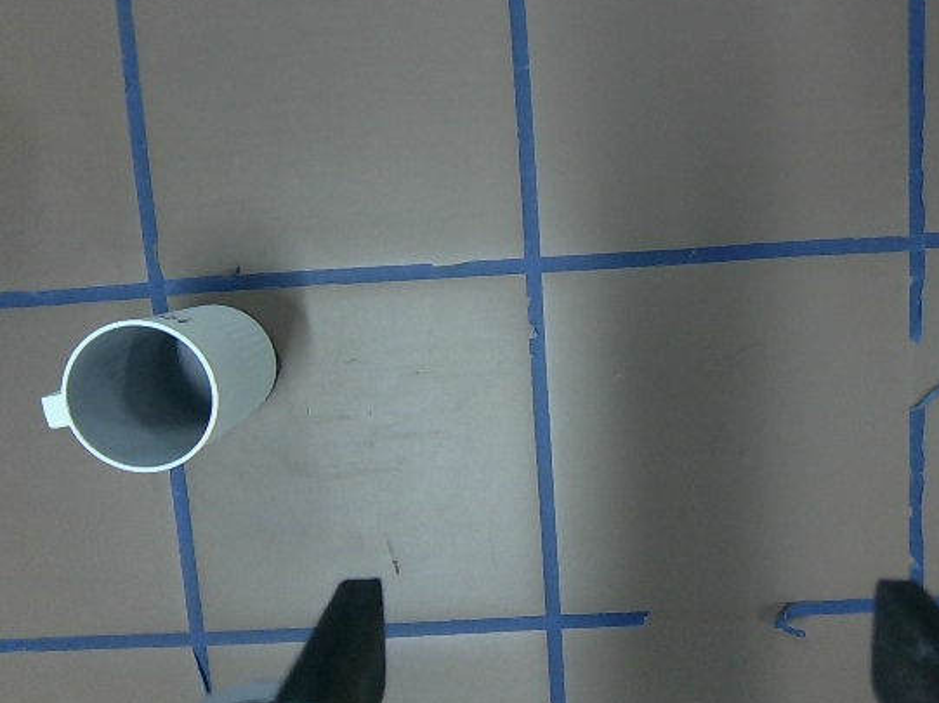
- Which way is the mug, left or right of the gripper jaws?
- Left
